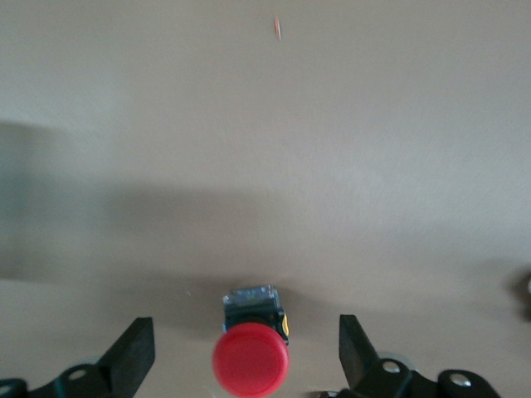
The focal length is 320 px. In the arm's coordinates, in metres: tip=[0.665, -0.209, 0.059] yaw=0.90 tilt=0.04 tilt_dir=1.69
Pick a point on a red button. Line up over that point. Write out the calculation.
Red button: at (251, 361)
Spot straight below the gripper: (247, 324)
Error right in the image ≈ 0.003 m
Error up in the image ≈ -0.015 m
Image right, in the arm's axes = (cos(yaw), sin(yaw)) = (cos(0.90), sin(0.90)) = (0.622, 0.783)
Image up, in the arm's axes = (-sin(yaw), cos(yaw)) = (-0.783, 0.622)
Move = error right × image right + error up × image up = 0.003 × (0.622, 0.783) + (-0.015) × (-0.783, 0.622) = (0.014, -0.007) m
Goal = tip + move = (0.665, -0.209) + (0.014, -0.007) = (0.679, -0.216) m
Length of the move = √(0.014² + (-0.007)²) = 0.016 m
Lined up before the move (within 0.02 m)? 0.016 < 0.02, so yes
